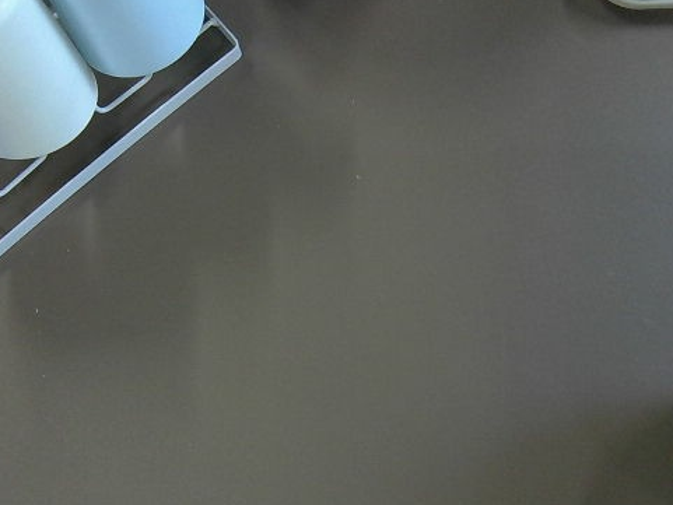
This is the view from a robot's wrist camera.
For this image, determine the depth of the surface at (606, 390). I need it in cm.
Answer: roughly 40.1 centimetres
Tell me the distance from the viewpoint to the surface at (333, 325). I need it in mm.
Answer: roughly 409 millimetres
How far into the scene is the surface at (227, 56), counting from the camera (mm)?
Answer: roughly 432 millimetres
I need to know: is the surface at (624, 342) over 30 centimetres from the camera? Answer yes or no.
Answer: yes
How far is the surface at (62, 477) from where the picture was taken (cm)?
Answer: roughly 39.3 centimetres
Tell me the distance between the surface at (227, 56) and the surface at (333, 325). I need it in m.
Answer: roughly 0.190 metres
